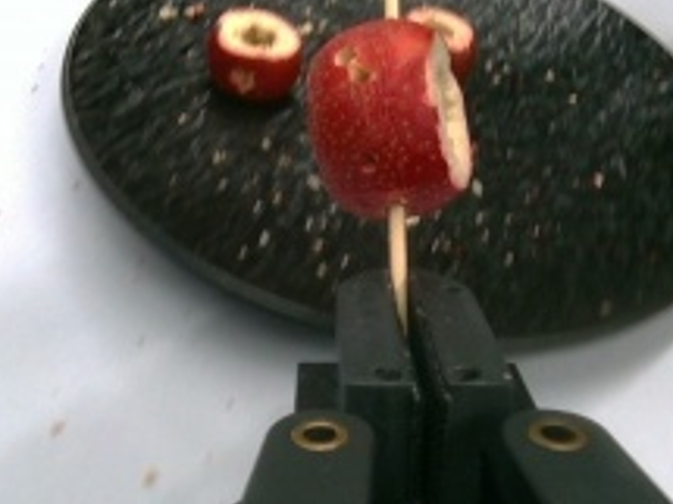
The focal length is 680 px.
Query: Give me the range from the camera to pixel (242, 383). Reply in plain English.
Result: Relative to the camera, pixel (242, 383) sits at a depth of 16.2 cm.
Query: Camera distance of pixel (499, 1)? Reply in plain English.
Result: Seen from the camera, pixel (499, 1) lies at a depth of 27.4 cm.
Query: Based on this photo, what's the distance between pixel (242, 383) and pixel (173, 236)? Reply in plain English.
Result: The estimated distance from pixel (173, 236) to pixel (242, 383) is 3.9 cm.
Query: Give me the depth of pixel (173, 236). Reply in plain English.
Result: Along the camera's viewing axis, pixel (173, 236) is 16.0 cm out.
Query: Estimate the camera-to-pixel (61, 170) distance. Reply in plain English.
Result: From the viewpoint of this photo, pixel (61, 170) is 19.9 cm away.
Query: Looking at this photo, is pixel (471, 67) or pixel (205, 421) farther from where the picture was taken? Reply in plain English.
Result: For pixel (471, 67) versus pixel (205, 421), the deeper object is pixel (471, 67).
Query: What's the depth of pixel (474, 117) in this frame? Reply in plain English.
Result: The camera is separated from pixel (474, 117) by 23.3 cm.
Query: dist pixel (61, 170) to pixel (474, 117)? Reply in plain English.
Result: The distance of pixel (61, 170) from pixel (474, 117) is about 13.3 cm.
